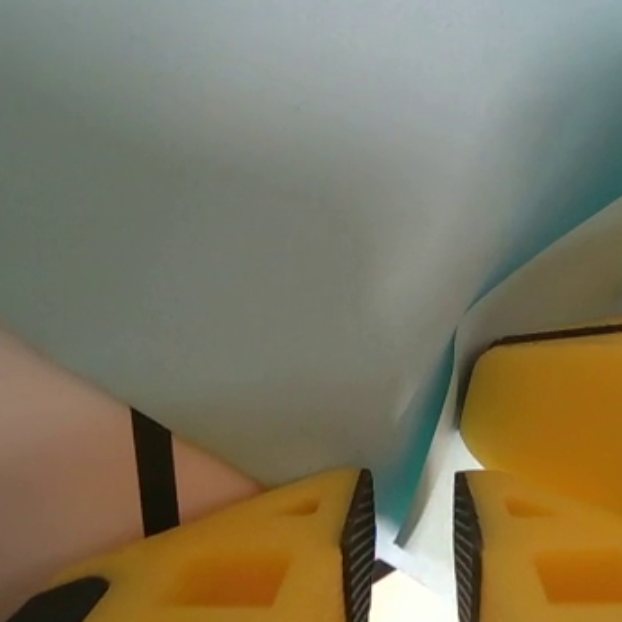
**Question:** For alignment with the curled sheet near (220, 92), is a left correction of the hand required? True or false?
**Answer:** True.

